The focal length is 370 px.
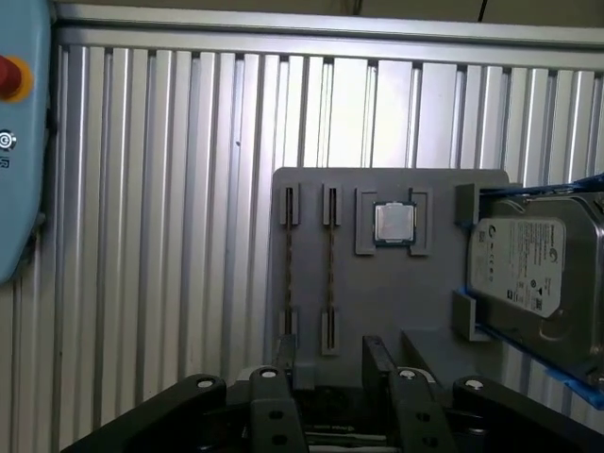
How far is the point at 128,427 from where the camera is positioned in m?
0.084

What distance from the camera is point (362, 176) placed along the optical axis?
0.325 meters

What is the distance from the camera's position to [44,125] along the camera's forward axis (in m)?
0.309

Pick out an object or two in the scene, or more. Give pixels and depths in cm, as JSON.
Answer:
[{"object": "silver hard drive", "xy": [528, 269], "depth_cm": 23.6}, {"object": "small square processor chip", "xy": [394, 225], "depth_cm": 31.5}, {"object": "grey parts tray", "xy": [416, 310], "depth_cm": 33.0}]

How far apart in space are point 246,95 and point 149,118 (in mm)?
91

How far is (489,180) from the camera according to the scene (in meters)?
0.323

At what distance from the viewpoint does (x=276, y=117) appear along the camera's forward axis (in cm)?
33.3

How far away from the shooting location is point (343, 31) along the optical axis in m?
0.326

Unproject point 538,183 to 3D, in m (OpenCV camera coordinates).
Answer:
(0.210, -0.042, 0.329)

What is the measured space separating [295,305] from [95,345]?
194 mm

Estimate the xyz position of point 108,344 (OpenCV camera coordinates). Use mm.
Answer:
(-182, 107, 346)

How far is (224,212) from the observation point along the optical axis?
0.338 m

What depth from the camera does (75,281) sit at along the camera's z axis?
344 millimetres

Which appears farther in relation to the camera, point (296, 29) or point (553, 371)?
point (296, 29)

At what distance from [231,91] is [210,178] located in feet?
0.264

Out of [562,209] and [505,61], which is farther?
[505,61]

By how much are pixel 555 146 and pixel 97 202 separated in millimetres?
415
